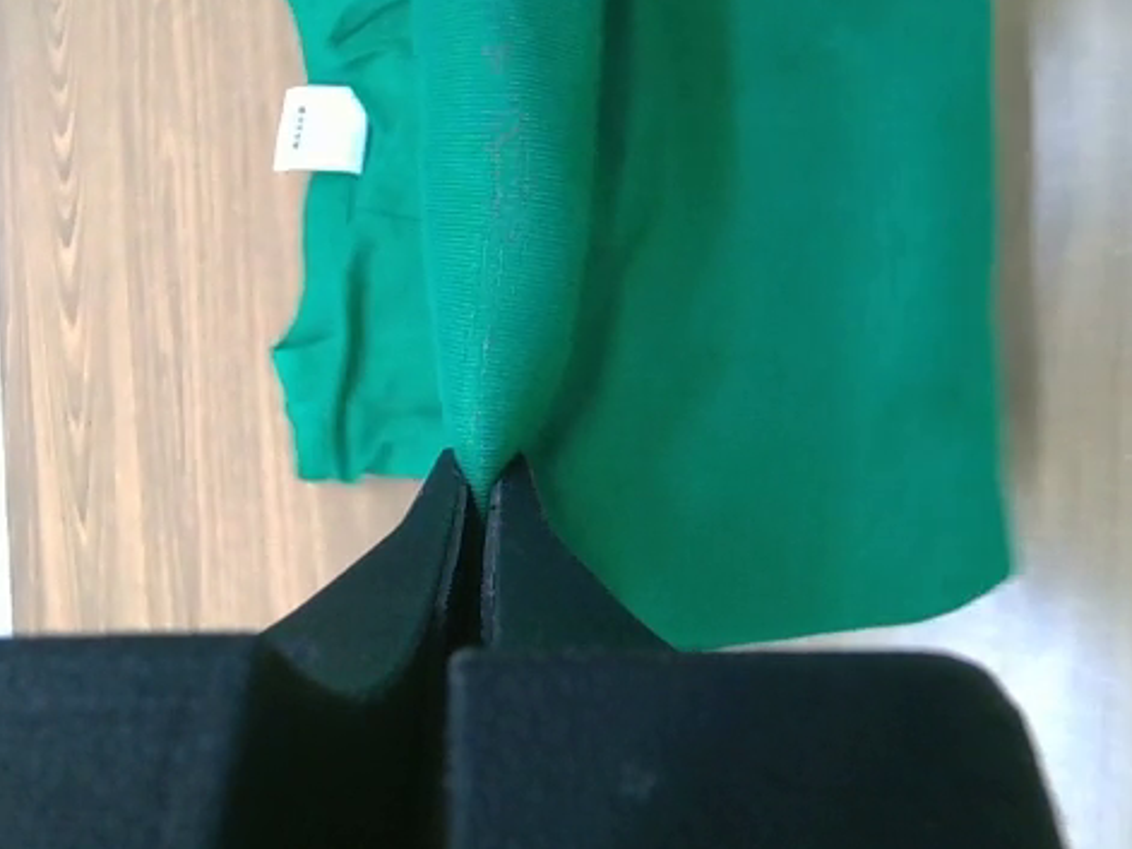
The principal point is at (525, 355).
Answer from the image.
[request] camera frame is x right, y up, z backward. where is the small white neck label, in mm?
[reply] (-70, 79, -326)
